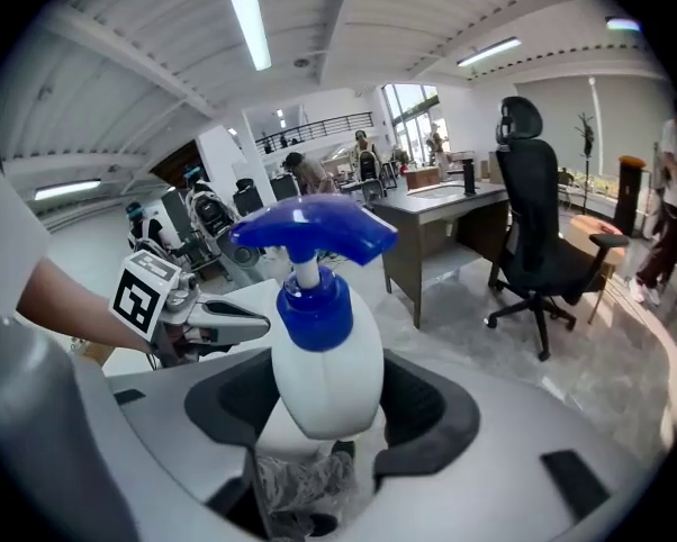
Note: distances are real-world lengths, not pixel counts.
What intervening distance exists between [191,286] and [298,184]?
3600 millimetres

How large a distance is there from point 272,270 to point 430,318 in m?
2.194

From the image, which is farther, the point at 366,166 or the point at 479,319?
the point at 366,166

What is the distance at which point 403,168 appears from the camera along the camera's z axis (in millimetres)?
6194

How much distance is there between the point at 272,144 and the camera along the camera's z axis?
22.832ft

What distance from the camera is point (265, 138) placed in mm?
6633

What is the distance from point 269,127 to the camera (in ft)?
21.433

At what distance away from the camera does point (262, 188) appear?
269.0cm

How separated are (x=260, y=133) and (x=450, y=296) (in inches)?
395.93

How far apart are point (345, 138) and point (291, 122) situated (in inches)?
112.38

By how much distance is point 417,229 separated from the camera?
708mm

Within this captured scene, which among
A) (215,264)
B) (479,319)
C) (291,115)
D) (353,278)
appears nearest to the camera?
(479,319)

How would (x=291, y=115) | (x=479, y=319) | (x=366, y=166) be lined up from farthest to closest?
(x=291, y=115)
(x=366, y=166)
(x=479, y=319)

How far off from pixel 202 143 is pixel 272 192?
1.862 metres

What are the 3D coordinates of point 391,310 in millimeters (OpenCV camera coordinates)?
(407, 304, 1253)

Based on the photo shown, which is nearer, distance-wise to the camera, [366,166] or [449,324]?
[449,324]

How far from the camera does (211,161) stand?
252.3 centimetres

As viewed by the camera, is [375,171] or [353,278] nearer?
[353,278]

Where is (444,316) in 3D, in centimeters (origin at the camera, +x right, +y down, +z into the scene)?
(73.6, 31.7, 105.9)

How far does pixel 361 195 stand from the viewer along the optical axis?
9.754ft

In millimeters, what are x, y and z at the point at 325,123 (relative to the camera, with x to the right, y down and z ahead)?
(-586, -7267, 6763)

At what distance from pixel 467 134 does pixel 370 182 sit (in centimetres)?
385.3

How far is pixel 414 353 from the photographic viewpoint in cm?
91.7
